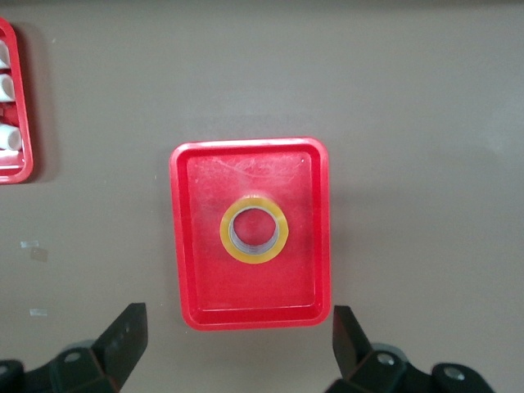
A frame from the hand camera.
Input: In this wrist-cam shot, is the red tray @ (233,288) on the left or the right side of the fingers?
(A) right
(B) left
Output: B
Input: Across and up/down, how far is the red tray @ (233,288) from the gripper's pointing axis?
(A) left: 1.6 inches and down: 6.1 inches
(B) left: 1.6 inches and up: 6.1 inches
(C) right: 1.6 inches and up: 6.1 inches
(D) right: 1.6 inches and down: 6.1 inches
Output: A
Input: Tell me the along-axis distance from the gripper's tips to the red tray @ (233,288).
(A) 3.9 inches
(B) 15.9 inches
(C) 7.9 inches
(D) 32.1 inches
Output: B
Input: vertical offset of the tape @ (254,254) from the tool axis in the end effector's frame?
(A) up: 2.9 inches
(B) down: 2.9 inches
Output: B
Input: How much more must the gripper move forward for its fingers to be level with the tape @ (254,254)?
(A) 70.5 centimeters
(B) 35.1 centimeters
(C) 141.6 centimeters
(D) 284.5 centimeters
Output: B
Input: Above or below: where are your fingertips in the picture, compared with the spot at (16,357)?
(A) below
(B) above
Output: B
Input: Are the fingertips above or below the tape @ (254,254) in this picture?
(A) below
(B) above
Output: A
